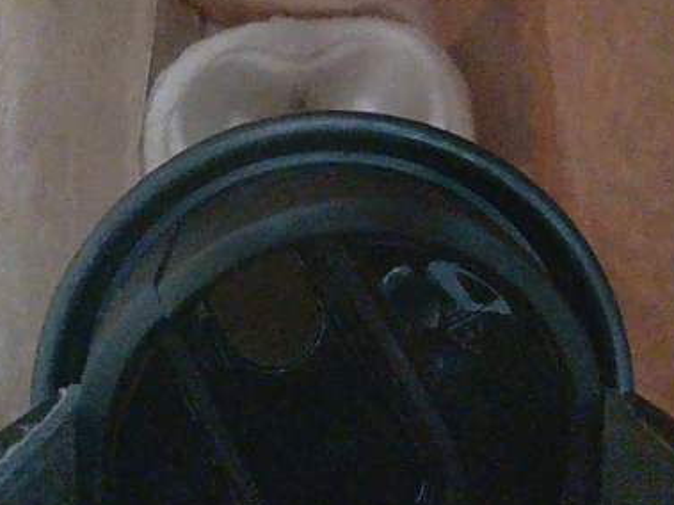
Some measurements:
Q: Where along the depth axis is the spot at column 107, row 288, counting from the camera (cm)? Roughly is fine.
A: 10 cm.
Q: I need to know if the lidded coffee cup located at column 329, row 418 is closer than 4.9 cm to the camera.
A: No.
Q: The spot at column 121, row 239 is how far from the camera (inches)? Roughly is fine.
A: 4 in.
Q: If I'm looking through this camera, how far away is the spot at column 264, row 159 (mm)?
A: 99 mm.
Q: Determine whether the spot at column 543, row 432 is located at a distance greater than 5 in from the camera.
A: No.
